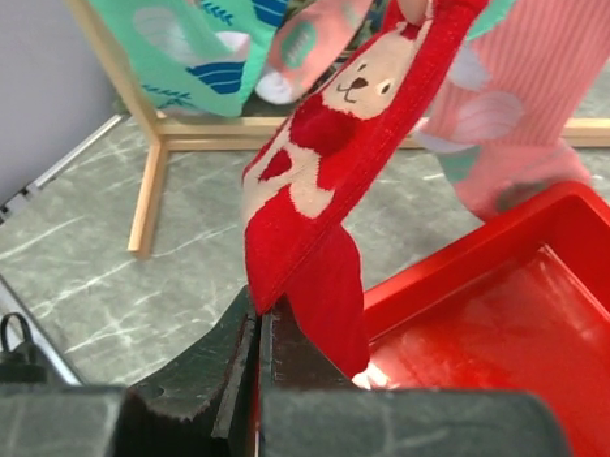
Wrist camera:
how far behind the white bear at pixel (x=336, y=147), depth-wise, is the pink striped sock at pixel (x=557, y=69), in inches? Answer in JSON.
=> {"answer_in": 6.6}
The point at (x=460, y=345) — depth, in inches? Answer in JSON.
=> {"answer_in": 17.5}
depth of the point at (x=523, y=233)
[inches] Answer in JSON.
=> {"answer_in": 17.0}
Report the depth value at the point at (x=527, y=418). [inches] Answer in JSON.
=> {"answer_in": 1.3}
